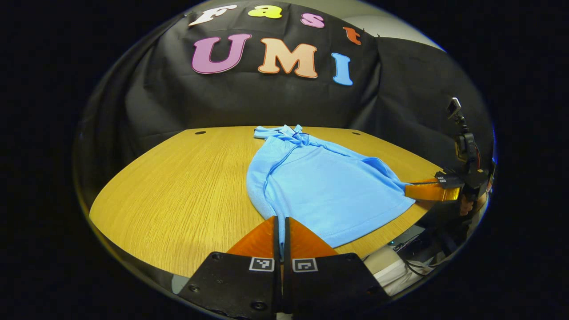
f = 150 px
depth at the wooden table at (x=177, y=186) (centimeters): 20.4
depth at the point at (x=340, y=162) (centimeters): 33.8
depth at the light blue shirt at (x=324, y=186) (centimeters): 24.4
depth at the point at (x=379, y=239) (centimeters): 13.1
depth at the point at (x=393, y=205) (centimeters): 18.6
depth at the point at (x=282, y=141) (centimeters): 43.2
